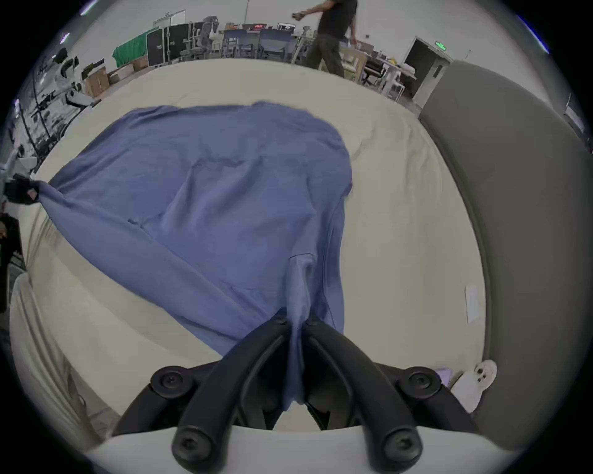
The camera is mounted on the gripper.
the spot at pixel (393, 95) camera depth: 281.6 cm
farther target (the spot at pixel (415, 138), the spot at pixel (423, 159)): The spot at pixel (415, 138)
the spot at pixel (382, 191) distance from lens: 28.0 cm
